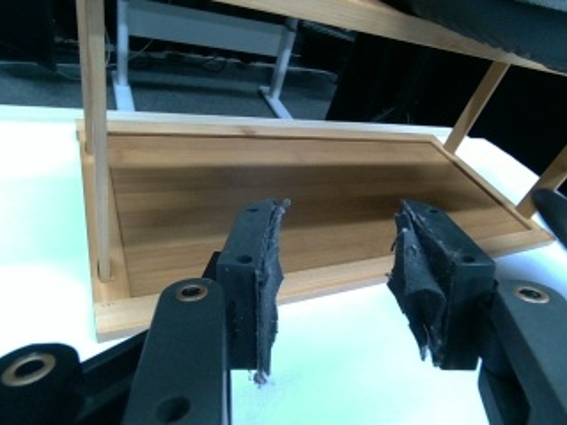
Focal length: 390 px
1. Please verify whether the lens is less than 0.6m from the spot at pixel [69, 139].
yes
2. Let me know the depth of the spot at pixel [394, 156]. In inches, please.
It's 19in away.
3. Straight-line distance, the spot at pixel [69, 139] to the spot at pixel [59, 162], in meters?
Somewhere around 0.04m.
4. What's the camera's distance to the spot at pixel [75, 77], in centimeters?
Estimated at 174cm.
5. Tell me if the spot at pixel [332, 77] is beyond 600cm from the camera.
no
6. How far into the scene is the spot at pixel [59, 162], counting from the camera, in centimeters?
Maybe 33cm.
